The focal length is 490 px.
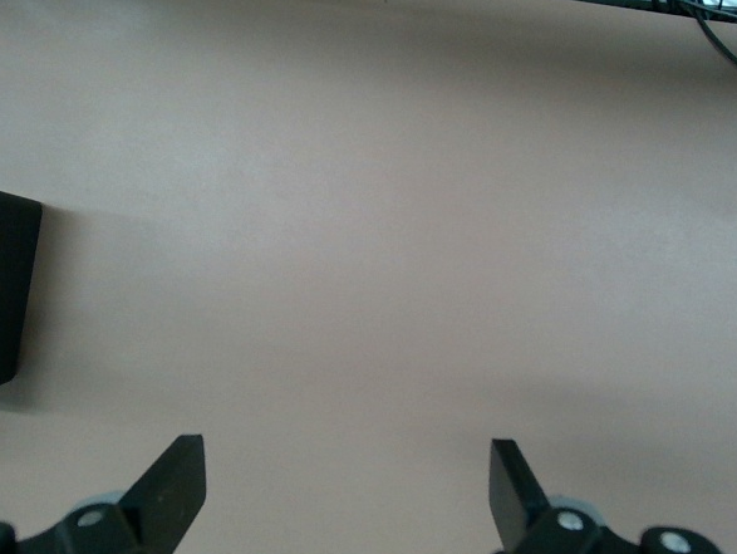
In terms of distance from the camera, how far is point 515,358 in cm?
56.1

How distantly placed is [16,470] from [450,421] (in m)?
0.528

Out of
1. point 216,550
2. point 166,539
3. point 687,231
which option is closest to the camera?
point 166,539

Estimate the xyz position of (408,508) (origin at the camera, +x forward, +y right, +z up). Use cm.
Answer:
(57.2, 4.8, -27.3)

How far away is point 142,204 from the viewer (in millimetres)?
586

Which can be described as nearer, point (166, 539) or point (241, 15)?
point (166, 539)

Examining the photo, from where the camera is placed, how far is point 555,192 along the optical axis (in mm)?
554

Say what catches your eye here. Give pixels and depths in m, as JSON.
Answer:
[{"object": "black box", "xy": [6, 292], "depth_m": 0.553}]

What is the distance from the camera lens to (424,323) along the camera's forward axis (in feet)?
1.860

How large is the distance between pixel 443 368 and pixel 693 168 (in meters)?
0.370

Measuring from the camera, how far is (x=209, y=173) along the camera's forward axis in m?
0.580

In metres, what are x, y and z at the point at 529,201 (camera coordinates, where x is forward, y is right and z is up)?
(0.556, 0.187, 0.087)

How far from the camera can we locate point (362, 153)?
56.8 centimetres

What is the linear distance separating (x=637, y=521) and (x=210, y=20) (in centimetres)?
77.5

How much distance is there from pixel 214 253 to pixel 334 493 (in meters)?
0.318

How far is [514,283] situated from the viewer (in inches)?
22.03

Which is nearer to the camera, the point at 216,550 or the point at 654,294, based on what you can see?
the point at 654,294

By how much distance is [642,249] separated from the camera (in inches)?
21.62
